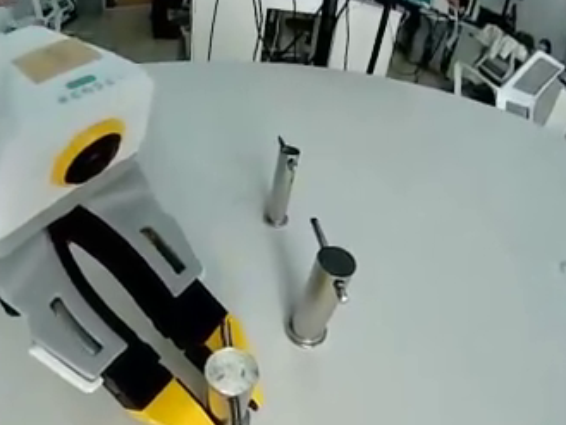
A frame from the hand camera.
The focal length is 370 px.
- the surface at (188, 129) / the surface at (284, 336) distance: 24.5 centimeters
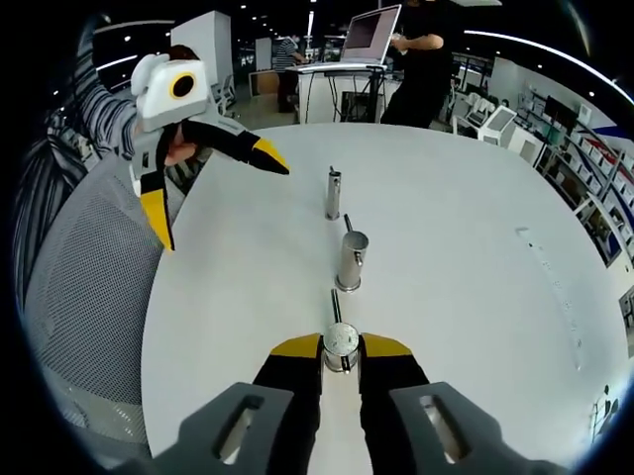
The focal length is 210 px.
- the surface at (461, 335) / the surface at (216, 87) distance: 419.9 centimeters
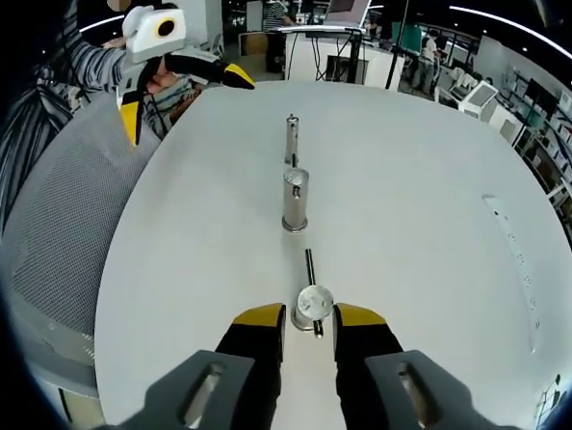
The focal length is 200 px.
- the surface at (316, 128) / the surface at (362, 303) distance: 27.1 centimeters
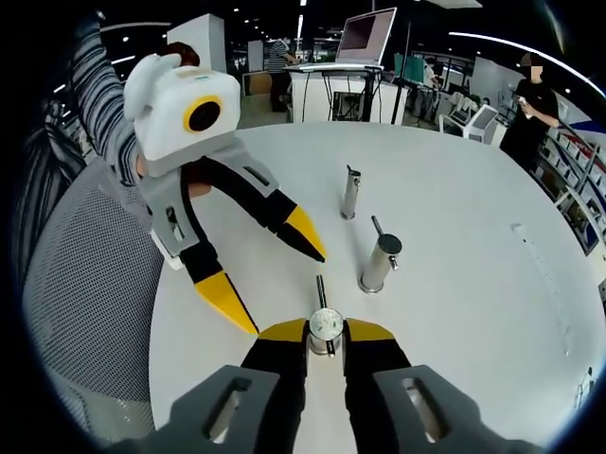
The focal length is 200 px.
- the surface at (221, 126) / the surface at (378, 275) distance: 16.6 centimeters
